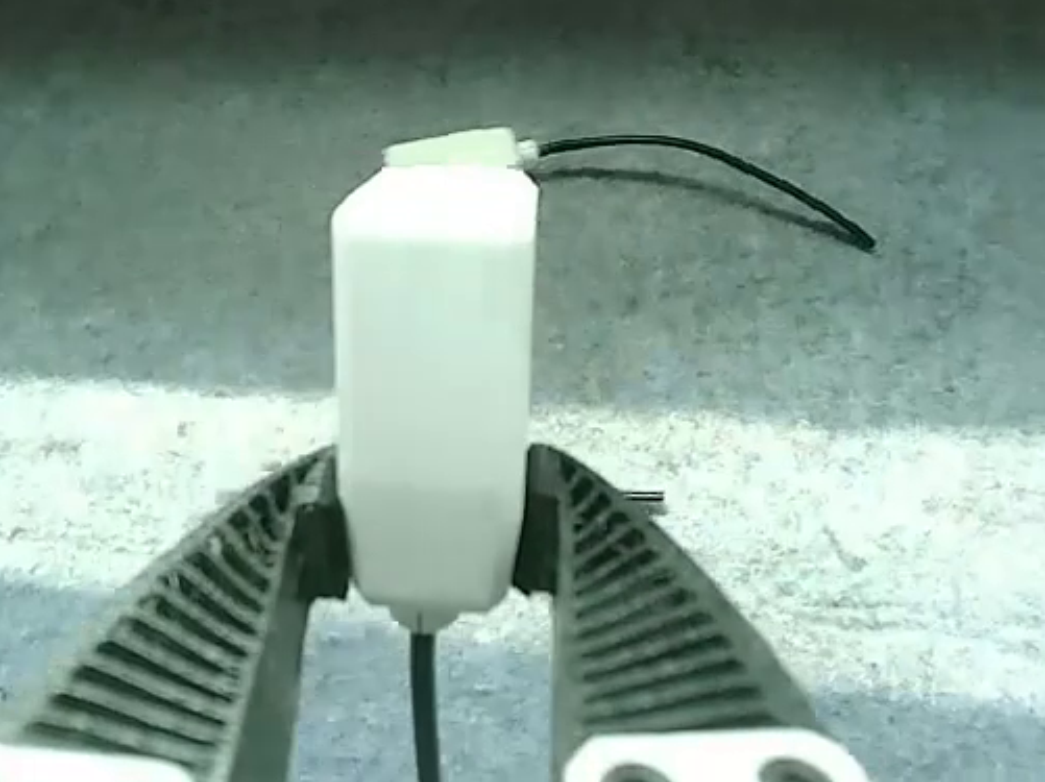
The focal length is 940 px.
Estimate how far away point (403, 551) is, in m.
0.113
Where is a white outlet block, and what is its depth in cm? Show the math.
Location: (434, 393)
Edge pixels: (334, 380), (530, 380)
Span in pixels = 530 - 334 = 196 px
True span ≈ 2.2 cm
Depth = focal length · true span / span in pixels = 940 · 2.2 / 196 = 10.6 cm
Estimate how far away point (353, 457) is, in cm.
11.0
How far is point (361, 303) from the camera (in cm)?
10.3
